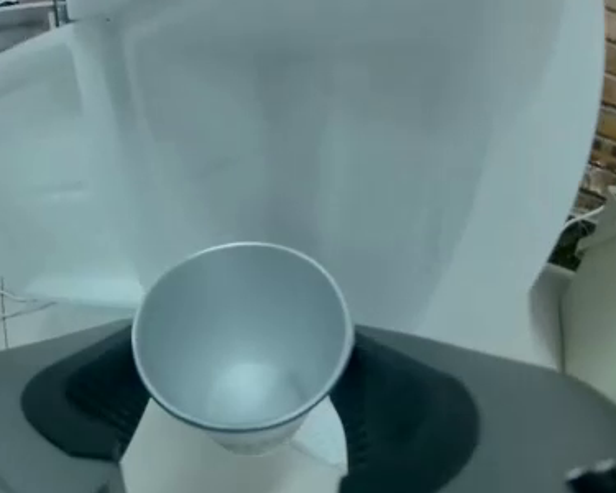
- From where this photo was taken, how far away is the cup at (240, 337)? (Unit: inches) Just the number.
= 4.0
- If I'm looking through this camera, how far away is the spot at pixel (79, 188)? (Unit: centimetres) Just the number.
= 17.3
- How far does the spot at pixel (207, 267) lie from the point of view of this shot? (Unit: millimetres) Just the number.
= 90
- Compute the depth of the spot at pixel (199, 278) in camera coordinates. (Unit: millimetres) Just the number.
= 89
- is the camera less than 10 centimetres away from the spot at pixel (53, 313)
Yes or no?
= no
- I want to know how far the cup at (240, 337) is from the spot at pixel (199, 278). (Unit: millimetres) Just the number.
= 33
